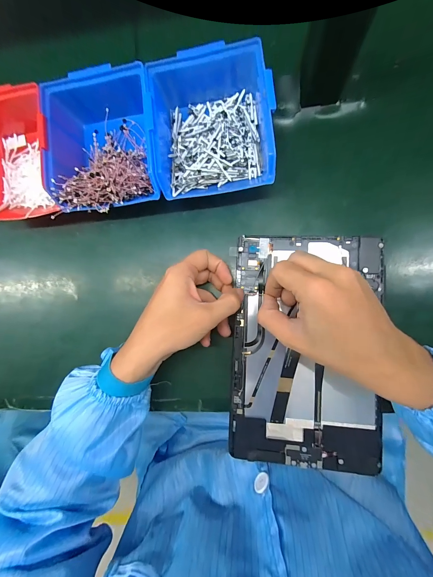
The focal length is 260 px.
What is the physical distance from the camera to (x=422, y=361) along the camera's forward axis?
20.1cm

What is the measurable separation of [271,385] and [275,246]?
0.494 feet

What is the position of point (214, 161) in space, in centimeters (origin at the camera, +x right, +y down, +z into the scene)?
(-0.2, -14.9, 30.1)

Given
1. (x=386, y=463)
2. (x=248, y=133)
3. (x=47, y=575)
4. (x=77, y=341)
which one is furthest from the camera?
(x=386, y=463)

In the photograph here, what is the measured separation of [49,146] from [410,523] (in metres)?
0.571

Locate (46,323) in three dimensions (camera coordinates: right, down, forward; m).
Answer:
(-0.226, 0.046, 0.343)

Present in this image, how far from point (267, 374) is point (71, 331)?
10.11 inches

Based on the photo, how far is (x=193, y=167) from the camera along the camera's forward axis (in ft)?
0.987

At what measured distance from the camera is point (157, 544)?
0.238 m

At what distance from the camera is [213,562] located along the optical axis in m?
0.207

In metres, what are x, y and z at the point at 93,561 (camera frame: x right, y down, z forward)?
(-0.114, 0.253, 0.238)

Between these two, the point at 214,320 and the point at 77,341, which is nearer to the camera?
the point at 214,320

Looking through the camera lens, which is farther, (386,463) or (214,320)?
(386,463)

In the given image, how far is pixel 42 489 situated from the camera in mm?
244

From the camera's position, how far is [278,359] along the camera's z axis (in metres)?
0.275

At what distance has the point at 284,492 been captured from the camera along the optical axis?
25.5 centimetres

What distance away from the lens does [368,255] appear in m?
0.267

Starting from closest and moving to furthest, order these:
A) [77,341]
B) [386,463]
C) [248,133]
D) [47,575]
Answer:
[47,575] → [248,133] → [77,341] → [386,463]

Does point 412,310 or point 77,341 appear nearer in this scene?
point 412,310

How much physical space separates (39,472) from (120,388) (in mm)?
117

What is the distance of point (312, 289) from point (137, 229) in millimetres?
229

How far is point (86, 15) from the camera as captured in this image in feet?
2.334

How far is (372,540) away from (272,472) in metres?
0.096
